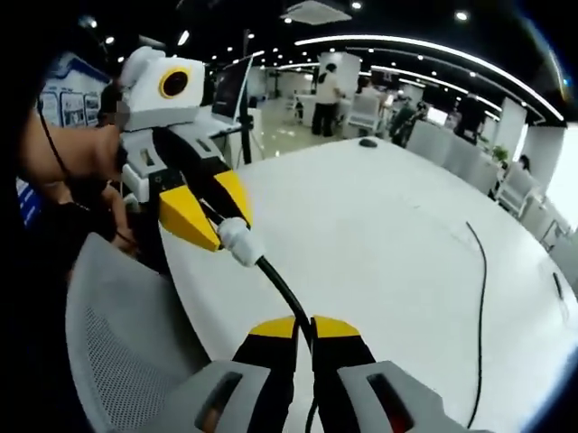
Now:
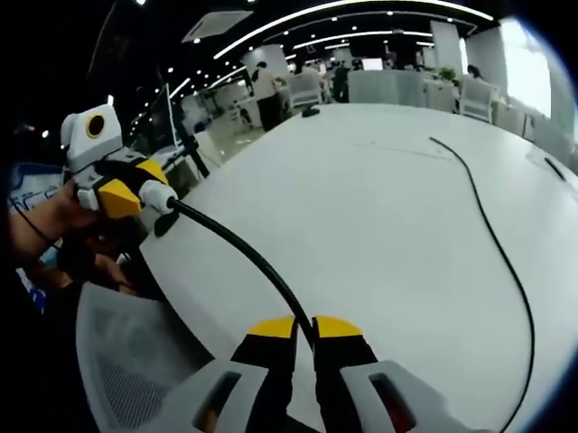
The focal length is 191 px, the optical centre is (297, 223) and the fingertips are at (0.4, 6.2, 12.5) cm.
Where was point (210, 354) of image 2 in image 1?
[207, 354]
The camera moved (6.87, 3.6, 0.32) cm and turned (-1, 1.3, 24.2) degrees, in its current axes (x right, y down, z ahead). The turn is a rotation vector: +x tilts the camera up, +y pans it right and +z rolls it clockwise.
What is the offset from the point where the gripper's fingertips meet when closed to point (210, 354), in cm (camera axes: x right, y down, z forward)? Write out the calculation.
In image 1: (207, 354)
Lens distortion: too large to triangulate
Depth ≈ 20.1 cm
Right of the camera ≈ -12.1 cm
Down from the camera ≈ 18.4 cm
Offset = (right, down, depth) - fingertips = (-12.1, 18.4, 20.1) - (0.4, 6.2, 12.5) = (-12.5, 12.2, 7.6) cm
Is that point where the fingertips would close? no
